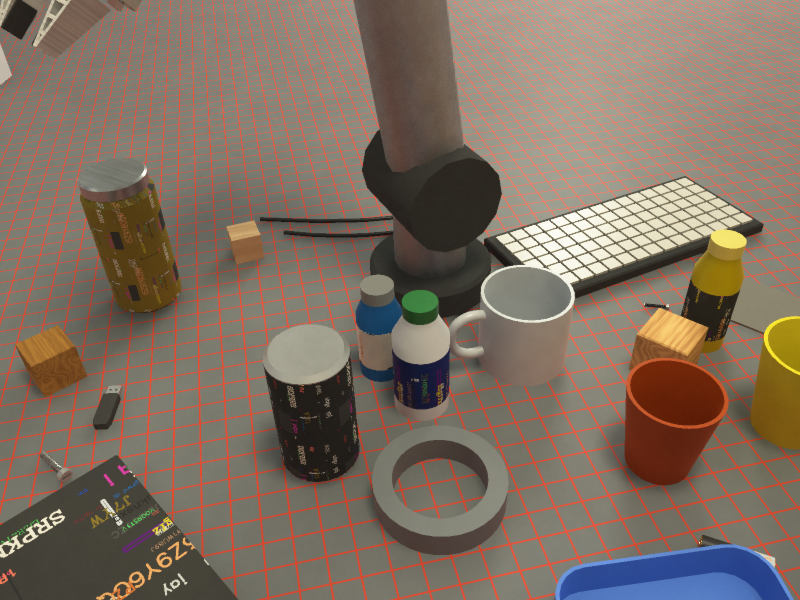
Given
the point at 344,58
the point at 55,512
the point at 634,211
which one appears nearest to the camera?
the point at 55,512

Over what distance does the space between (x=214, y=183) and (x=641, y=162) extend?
582 mm

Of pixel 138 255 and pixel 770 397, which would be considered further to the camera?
pixel 138 255

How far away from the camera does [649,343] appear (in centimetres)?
67.0

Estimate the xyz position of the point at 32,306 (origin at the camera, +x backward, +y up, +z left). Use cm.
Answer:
(-80.8, -0.7, 40.0)

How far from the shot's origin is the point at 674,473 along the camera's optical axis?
587 mm

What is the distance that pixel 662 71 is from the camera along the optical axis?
1.25 m

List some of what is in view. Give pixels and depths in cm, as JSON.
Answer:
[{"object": "cube", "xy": [668, 339], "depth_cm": 66.5}, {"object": "bottle", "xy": [376, 327], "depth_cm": 65.9}]

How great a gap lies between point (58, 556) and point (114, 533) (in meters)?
0.04

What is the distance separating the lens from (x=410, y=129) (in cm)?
65.8

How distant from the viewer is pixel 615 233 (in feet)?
2.80

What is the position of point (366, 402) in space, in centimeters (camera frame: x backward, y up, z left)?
(-68.2, -9.4, 3.1)

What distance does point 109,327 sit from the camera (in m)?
0.78

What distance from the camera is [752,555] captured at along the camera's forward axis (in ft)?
1.68

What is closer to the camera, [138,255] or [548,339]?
[548,339]

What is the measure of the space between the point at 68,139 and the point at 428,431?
2.651ft

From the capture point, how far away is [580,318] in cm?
76.4

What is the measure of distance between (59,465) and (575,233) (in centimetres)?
58.5
